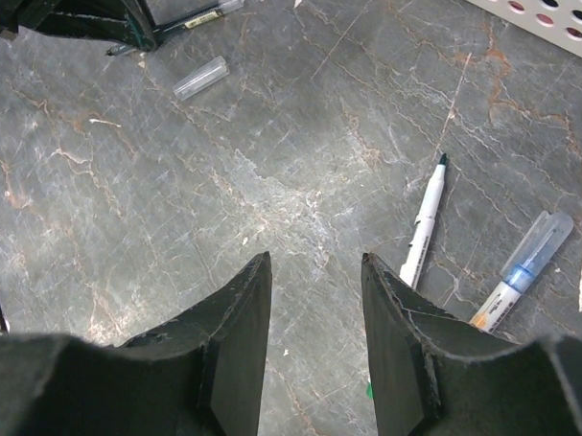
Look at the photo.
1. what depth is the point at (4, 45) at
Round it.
39 centimetres
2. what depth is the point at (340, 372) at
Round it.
23 centimetres
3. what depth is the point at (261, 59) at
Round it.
27 centimetres
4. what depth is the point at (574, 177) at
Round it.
19 centimetres
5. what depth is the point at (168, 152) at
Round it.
30 centimetres
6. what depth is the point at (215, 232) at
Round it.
28 centimetres
